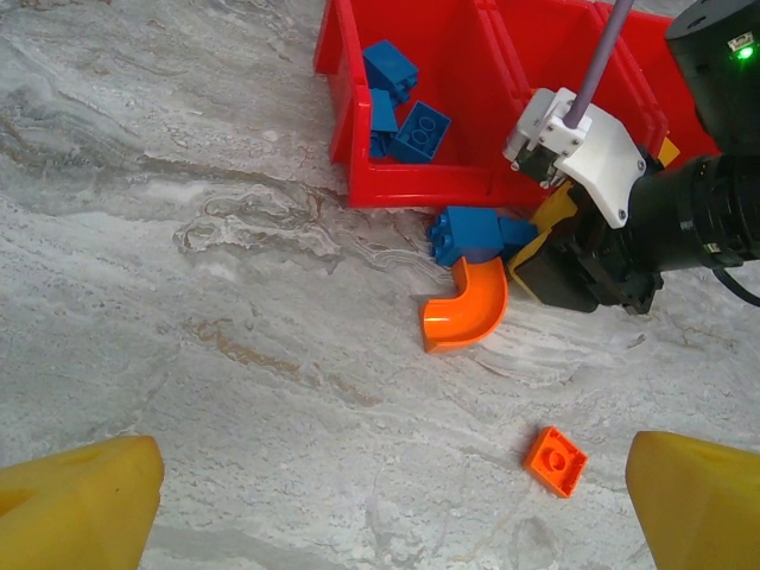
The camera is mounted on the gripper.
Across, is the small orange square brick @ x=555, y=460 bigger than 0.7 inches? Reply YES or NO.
YES
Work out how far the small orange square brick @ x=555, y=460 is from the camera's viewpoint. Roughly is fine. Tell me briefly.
Roughly 12 inches from the viewpoint.
